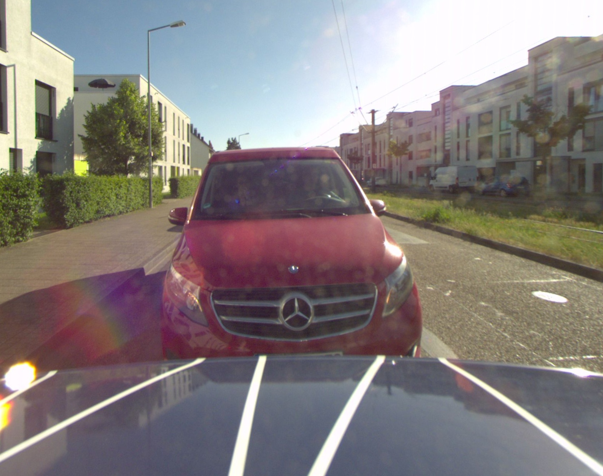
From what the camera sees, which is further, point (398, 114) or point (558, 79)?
point (398, 114)

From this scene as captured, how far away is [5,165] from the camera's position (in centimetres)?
1080

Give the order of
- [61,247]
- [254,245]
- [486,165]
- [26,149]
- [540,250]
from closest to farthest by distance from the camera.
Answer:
[254,245] → [540,250] → [61,247] → [26,149] → [486,165]

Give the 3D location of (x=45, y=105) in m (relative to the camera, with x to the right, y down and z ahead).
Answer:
(-10.76, -5.46, 12.89)

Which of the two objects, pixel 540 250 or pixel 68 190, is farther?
pixel 68 190

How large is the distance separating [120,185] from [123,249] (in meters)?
5.86

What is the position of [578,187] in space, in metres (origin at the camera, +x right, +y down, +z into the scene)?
(22.81, -4.48, 31.71)

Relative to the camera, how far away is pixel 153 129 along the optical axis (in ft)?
54.1

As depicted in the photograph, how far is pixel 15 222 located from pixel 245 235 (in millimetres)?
6846

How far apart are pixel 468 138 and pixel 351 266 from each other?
46827 mm

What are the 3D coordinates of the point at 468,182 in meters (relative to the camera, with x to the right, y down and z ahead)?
(14.40, -5.06, 32.21)

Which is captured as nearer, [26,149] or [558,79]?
[26,149]

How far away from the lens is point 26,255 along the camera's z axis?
6.60 m

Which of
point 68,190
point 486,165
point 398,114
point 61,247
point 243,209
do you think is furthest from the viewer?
point 398,114

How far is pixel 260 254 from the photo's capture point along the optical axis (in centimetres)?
257

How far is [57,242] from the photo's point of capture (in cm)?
791

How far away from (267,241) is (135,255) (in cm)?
534

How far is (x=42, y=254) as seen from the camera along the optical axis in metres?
6.72

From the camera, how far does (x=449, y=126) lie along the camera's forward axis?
48461 mm

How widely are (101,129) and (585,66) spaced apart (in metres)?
34.9

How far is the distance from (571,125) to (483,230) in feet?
61.6

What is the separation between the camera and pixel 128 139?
1530cm

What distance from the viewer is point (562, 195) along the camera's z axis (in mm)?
26694
